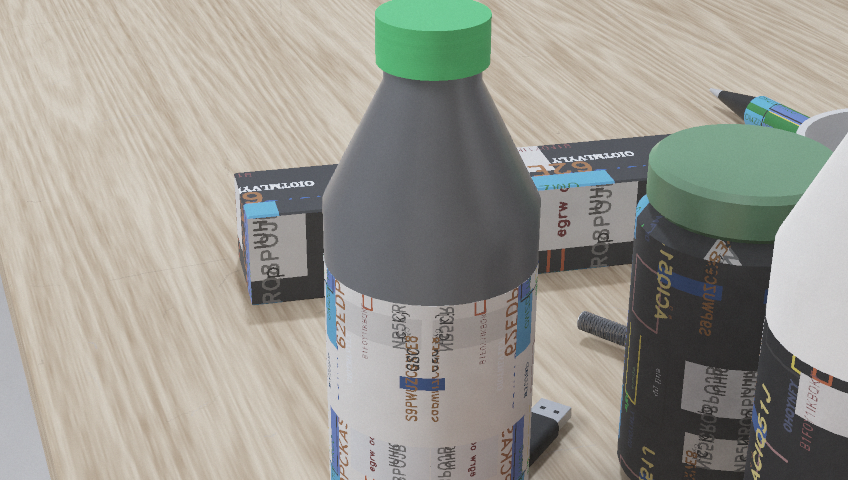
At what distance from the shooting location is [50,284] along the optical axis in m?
0.60

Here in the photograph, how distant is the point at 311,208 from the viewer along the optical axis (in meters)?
0.57

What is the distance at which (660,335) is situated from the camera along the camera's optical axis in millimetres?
435

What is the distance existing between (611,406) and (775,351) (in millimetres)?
184

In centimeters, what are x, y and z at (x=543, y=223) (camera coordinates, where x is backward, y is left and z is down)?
(-59.6, -5.0, -0.7)

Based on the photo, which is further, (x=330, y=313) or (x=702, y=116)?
(x=702, y=116)

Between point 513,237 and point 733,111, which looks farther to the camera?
point 733,111

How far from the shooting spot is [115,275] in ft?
1.98

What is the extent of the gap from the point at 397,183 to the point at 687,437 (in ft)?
0.45

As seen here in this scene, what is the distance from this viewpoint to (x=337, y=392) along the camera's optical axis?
1.320 ft

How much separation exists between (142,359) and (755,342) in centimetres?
23.8

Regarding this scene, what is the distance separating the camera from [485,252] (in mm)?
370

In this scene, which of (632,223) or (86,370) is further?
(632,223)

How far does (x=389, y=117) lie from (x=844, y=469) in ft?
0.46

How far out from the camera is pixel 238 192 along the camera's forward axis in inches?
23.23

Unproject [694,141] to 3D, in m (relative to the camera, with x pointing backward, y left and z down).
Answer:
(-0.442, -0.083, -0.030)

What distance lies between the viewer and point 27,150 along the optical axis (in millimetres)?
723

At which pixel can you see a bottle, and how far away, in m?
(431, 264), 0.367 m
